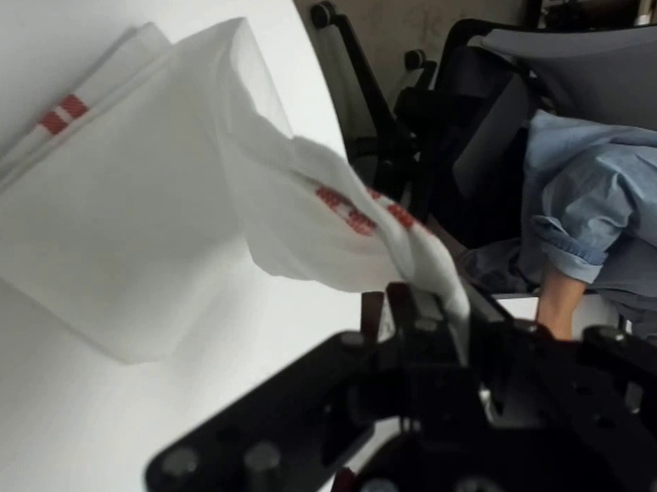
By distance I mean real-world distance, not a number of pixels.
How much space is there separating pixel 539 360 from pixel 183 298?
0.28m

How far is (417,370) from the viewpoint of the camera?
104mm

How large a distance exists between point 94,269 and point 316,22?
1286mm

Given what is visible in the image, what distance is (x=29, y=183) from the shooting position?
27.9cm

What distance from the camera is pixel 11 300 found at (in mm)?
283

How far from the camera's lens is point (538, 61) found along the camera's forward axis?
1061 millimetres

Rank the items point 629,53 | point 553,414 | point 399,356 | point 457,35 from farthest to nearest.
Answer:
point 457,35
point 629,53
point 399,356
point 553,414

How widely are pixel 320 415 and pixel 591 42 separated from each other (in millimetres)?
1077

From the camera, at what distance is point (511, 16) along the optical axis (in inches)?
86.65

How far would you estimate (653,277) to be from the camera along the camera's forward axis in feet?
2.68

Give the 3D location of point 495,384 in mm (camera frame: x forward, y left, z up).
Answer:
(127, -41, -34)

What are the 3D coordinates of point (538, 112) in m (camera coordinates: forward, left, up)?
(1.022, -0.421, 0.269)

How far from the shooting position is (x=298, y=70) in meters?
0.40

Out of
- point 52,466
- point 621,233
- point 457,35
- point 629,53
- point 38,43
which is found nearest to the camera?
point 38,43

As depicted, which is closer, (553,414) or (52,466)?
(553,414)

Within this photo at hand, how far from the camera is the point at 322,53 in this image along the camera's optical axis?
57.67 inches

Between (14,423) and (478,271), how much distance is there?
86.2cm

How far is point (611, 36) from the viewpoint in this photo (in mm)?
935

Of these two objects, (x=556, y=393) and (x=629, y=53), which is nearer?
(x=556, y=393)

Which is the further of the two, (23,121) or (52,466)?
(52,466)

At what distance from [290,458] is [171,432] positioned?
30.7 cm

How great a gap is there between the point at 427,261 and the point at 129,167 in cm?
22.3

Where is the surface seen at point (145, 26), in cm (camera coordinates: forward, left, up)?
(31.1, 11.0, 13.2)
